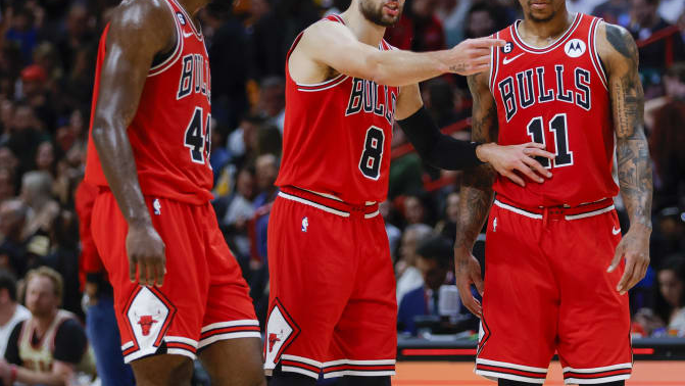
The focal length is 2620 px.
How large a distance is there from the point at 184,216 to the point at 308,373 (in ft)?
3.60

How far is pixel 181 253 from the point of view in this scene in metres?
9.18

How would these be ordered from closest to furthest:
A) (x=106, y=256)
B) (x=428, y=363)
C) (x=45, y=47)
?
(x=106, y=256)
(x=428, y=363)
(x=45, y=47)

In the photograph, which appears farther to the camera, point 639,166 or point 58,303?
point 58,303

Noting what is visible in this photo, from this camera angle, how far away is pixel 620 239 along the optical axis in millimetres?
10396

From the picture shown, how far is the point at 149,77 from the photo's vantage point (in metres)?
9.30

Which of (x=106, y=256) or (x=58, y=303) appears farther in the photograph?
(x=58, y=303)

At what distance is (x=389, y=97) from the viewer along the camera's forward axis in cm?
1073

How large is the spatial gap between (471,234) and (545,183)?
809 mm

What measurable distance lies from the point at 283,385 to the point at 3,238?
14.3 meters

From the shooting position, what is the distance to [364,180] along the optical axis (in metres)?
10.5

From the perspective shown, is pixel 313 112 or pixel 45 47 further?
pixel 45 47

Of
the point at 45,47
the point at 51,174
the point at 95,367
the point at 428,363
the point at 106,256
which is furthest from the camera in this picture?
the point at 45,47

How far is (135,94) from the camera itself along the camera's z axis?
9.05 metres

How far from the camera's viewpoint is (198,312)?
9.16 metres

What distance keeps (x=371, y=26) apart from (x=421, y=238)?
25.4 feet

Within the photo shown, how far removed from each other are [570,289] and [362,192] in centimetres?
96

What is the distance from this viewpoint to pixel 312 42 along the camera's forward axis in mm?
10317

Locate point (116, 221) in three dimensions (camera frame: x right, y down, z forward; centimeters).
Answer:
(-79, 10, 917)

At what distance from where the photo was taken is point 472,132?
11.1 meters

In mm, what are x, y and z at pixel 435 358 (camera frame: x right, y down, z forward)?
(536, 957, 15124)

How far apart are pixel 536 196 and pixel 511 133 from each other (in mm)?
331

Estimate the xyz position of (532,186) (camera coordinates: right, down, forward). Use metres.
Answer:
(0.75, -0.03, 10.30)
